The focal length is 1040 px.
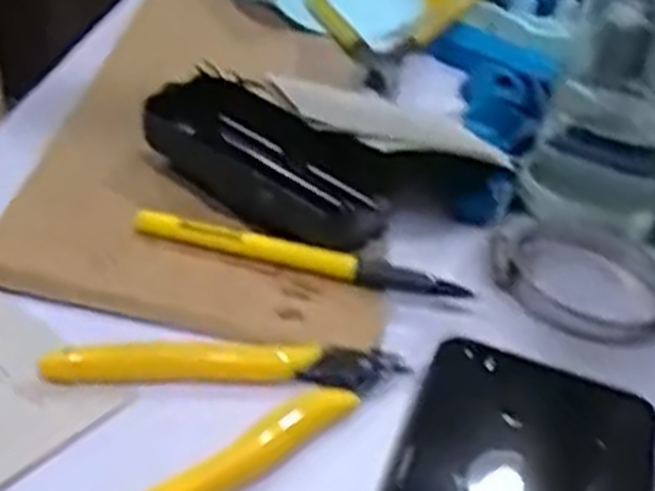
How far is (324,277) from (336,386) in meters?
0.058

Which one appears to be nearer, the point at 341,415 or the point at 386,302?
the point at 341,415

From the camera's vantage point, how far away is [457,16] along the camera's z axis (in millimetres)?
581

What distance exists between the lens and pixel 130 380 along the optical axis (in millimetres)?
345

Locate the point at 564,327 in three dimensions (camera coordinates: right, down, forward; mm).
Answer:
(93, 32, 410)

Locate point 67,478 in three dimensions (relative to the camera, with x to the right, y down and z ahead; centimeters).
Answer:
(-7.8, 7.0, 30.8)

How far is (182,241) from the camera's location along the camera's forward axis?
394mm

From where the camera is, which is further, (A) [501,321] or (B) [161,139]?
(B) [161,139]

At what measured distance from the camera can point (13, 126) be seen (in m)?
0.461

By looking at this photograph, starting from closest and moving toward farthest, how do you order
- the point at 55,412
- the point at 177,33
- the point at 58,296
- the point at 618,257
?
the point at 55,412
the point at 58,296
the point at 618,257
the point at 177,33

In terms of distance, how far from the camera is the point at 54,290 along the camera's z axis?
371mm

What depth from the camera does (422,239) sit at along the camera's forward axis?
442mm

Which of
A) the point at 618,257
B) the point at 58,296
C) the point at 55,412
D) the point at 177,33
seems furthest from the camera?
the point at 177,33

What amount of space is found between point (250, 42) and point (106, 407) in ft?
0.952

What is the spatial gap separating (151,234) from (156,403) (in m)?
0.081

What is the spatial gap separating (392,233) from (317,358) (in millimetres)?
94

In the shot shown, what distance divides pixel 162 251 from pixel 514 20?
0.967 ft

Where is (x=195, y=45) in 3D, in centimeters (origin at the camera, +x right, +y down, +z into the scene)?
(-6.8, -10.4, 53.8)

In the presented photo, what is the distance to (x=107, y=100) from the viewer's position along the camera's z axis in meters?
0.469

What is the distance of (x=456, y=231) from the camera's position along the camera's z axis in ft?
1.470

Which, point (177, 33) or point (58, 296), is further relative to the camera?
point (177, 33)

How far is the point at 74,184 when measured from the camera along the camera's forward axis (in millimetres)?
428

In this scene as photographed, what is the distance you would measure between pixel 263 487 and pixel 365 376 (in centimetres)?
5.7
